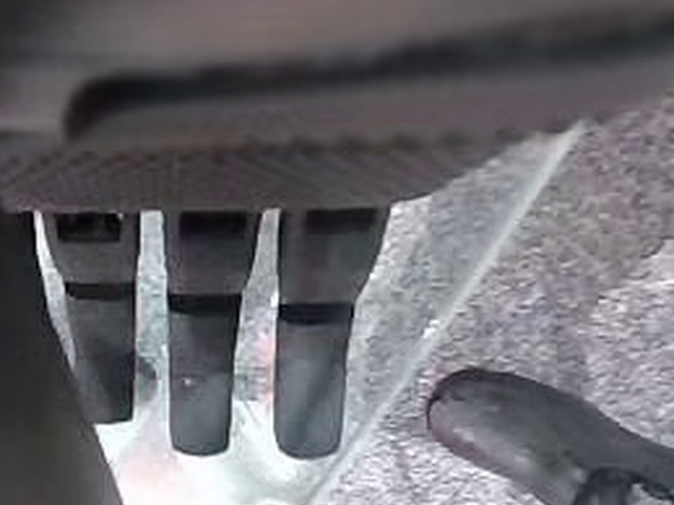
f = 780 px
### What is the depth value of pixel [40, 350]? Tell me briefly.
Around 7.5 cm.

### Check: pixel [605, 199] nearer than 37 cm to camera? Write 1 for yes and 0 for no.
0

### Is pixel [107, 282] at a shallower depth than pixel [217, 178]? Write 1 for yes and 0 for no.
0

